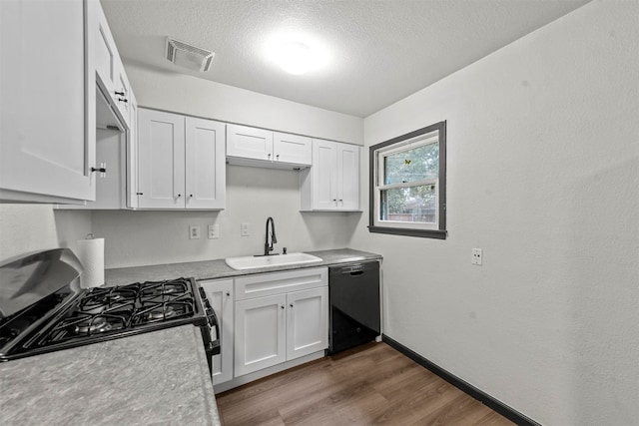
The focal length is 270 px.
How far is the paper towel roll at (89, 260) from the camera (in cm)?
162.9
